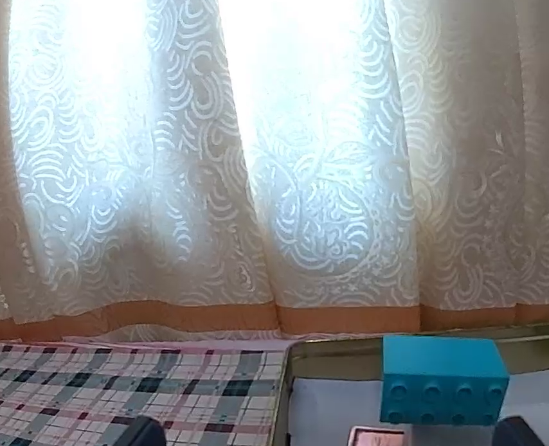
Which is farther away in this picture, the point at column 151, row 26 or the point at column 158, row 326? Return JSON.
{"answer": "point at column 158, row 326"}

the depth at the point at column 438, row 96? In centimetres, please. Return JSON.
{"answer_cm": 32.3}

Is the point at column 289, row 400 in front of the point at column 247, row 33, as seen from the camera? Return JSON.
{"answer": true}

